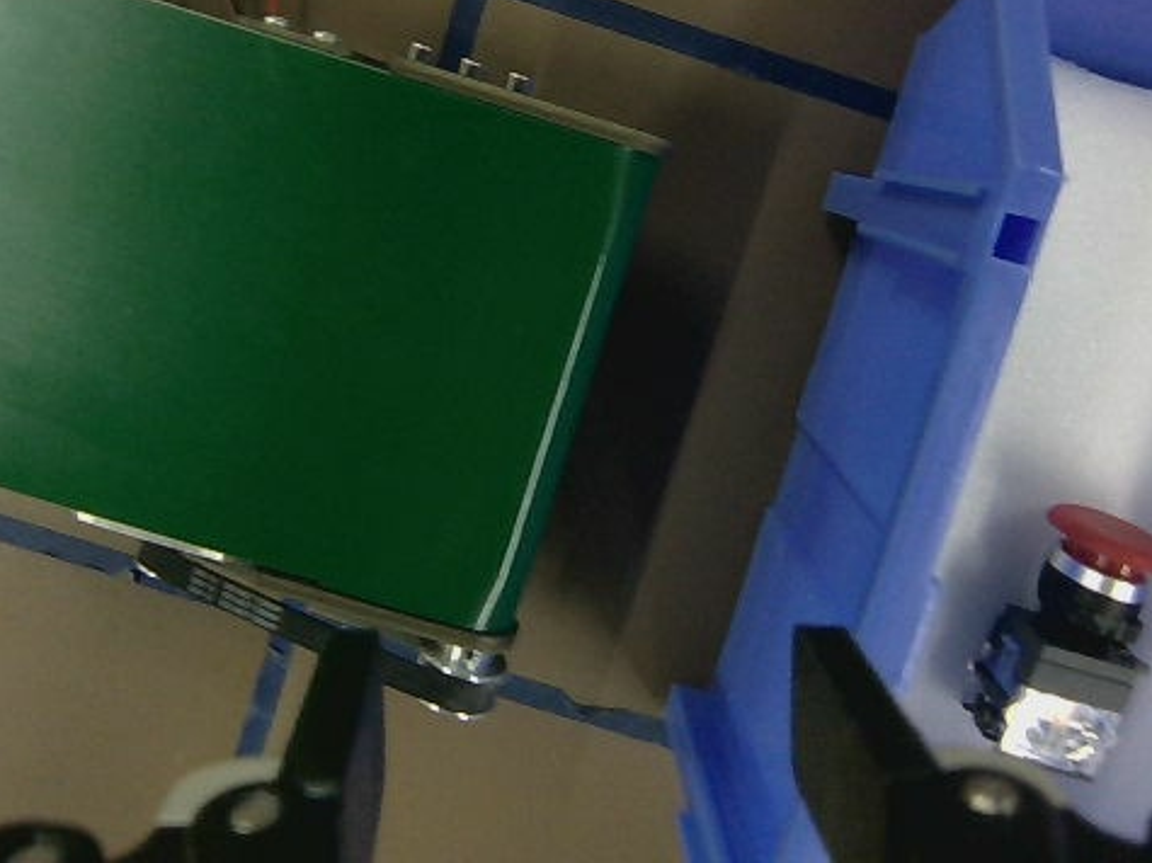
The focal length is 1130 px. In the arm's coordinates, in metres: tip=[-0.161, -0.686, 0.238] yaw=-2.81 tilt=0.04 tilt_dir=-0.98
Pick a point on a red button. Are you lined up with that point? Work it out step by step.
Red button: pixel (1104, 541)
Spot straight below the gripper: (550, 435)
Offset right in the image ~ 0.169 m
Offset up in the image ~ -0.038 m
Image right, in the arm's axes = (cos(yaw), sin(yaw)) = (cos(-2.81), sin(-2.81)) = (-0.946, -0.326)
Image up, in the arm's axes = (-sin(yaw), cos(yaw)) = (0.326, -0.946)
Move = offset right * image right + offset up * image up = 0.169 * (-0.946, -0.326) + (-0.038) * (0.326, -0.946) = (-0.172, -0.019) m
Goal = tip + move = (-0.161, -0.686) + (-0.172, -0.019) = (-0.333, -0.705) m
Length of the move = sqrt((-0.172)**2 + (-0.019)**2) = 0.173 m
Lined up (within 0.02 m)? 0.173 >= 0.02, so no
